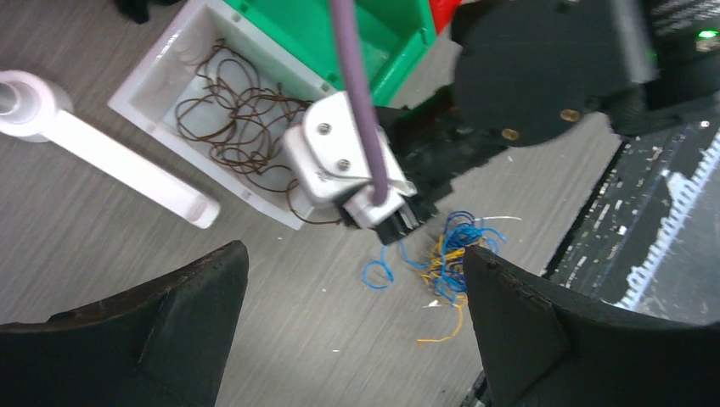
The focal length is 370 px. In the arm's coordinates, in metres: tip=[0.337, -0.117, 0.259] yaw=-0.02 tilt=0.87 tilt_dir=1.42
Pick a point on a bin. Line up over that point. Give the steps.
Bin: pixel (161, 72)
Where the gripper would land: (320, 219)
Offset right in the image ≈ -0.135 m
Offset up in the image ≈ 0.124 m
Image right, in the arm's axes = (cos(yaw), sin(yaw)) = (cos(-0.02), sin(-0.02)) = (1.000, -0.020)
Image up, in the arm's axes = (-sin(yaw), cos(yaw)) = (0.020, 1.000)
Move = offset right × image right + offset up × image up = -0.135 × (1.000, -0.020) + 0.124 × (0.020, 1.000) = (-0.133, 0.127) m
Goal = tip + move = (0.337, -0.117) + (-0.133, 0.127) = (0.204, 0.010) m
Length of the move = √((-0.133)² + 0.127²) = 0.184 m
Already lined up (within 0.02 m)? 0.184 ≥ 0.02, so no
